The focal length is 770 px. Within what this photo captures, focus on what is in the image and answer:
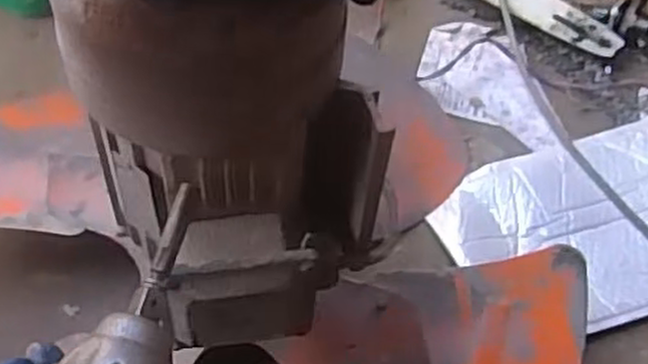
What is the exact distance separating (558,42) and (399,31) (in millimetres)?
174

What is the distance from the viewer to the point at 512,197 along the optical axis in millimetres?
766

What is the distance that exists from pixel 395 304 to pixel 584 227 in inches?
9.21

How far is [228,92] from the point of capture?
38.1 cm

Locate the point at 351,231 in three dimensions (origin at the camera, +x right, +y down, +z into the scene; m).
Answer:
(0.016, 0.032, 0.498)

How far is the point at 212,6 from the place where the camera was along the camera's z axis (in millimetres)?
348

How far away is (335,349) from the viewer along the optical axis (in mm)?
607

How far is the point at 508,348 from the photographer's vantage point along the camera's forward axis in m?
0.597

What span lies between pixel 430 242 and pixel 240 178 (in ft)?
1.073

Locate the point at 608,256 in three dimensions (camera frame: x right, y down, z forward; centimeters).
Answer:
(25.7, 6.9, 72.8)

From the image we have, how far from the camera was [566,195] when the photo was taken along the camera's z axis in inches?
30.30

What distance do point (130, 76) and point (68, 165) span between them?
1.171ft

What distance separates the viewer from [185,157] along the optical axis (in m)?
0.424

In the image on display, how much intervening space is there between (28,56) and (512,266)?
569 mm

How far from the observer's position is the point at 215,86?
378 mm

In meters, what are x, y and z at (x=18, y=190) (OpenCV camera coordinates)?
(-0.274, 0.007, 0.666)

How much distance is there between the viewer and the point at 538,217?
2.473 ft
